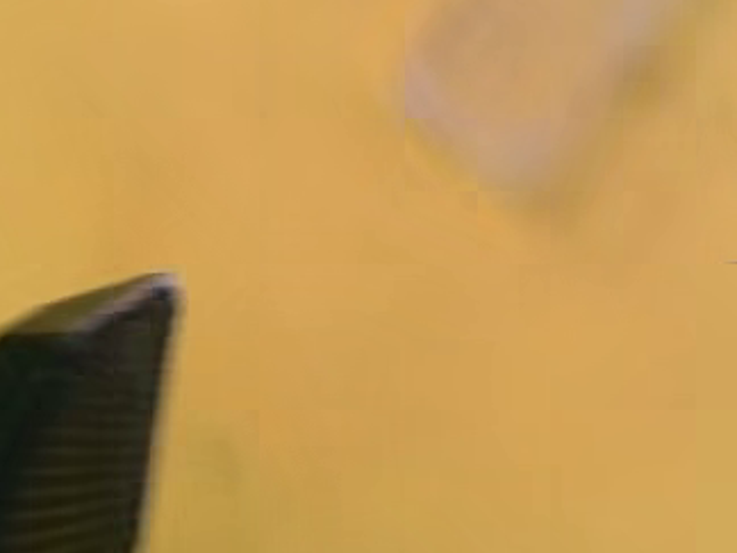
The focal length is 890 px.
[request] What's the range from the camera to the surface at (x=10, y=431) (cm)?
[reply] Around 6.6 centimetres.
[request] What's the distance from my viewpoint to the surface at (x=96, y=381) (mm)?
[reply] About 78 millimetres from the camera.
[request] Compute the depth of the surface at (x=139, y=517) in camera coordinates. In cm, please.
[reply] 9.2 centimetres from the camera.
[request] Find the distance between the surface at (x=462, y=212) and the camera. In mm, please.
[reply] Maybe 184 millimetres.
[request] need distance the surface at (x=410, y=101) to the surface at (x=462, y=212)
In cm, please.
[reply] Roughly 2.7 centimetres.
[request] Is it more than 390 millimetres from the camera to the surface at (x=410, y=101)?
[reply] no
